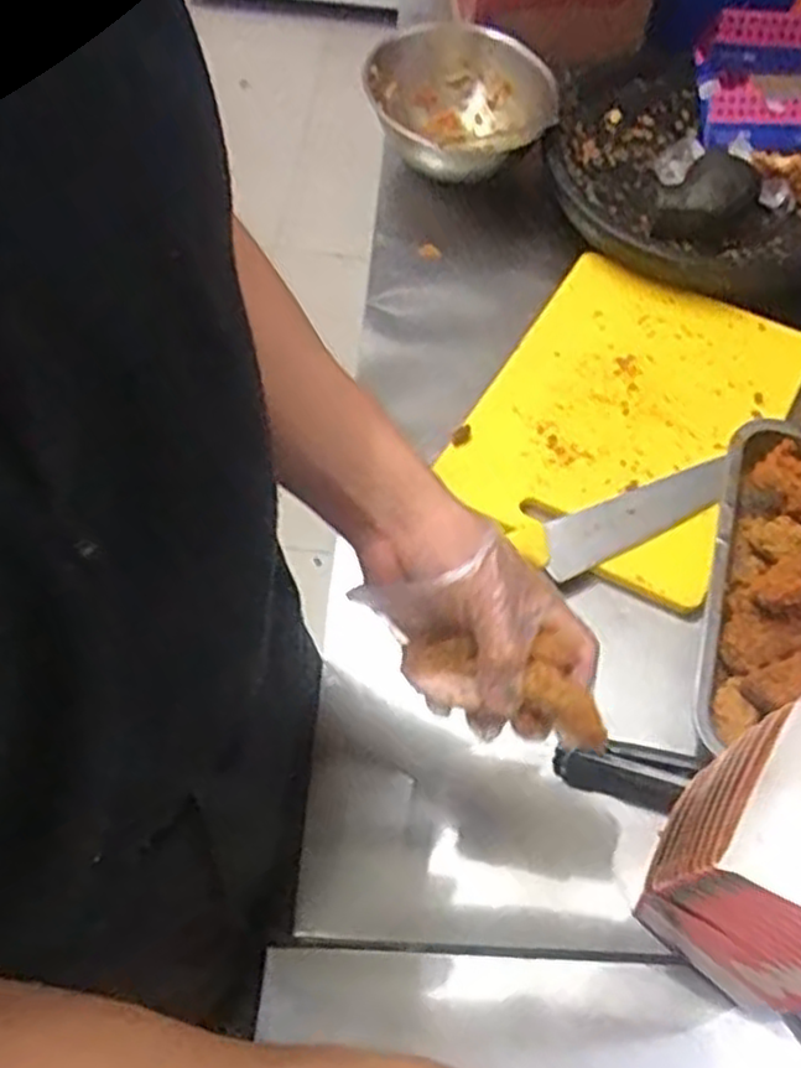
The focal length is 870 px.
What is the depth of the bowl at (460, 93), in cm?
89.5
